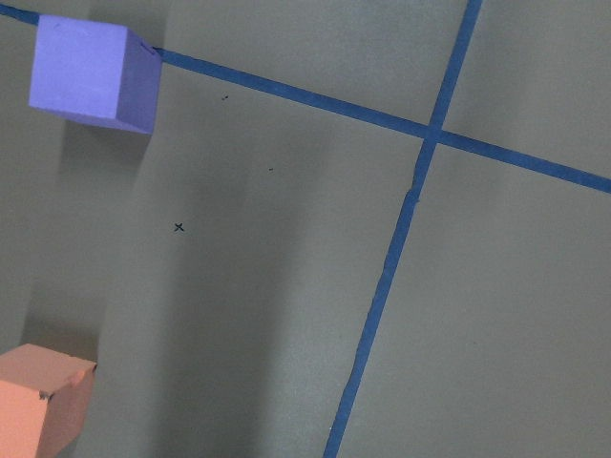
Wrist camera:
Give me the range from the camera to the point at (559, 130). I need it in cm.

around 32.8 centimeters

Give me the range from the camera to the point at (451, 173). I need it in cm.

around 33.3 centimeters

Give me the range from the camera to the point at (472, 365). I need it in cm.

around 34.0 centimeters

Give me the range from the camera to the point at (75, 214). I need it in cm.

around 34.7 centimeters

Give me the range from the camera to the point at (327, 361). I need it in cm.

around 34.5 centimeters

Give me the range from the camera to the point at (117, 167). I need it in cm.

around 34.4 centimeters

